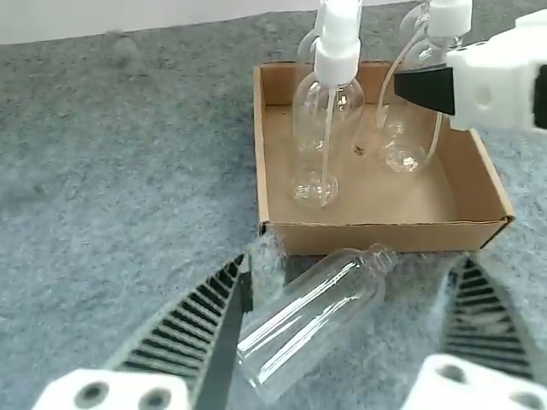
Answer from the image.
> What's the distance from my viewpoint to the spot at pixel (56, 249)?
about 10.1 inches
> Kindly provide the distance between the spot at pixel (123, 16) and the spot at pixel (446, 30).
about 12.3 inches
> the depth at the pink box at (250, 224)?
I don't see any pink box in this image.
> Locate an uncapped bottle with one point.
(312, 320)
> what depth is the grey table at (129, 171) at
about 11.6 inches
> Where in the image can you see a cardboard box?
(384, 235)
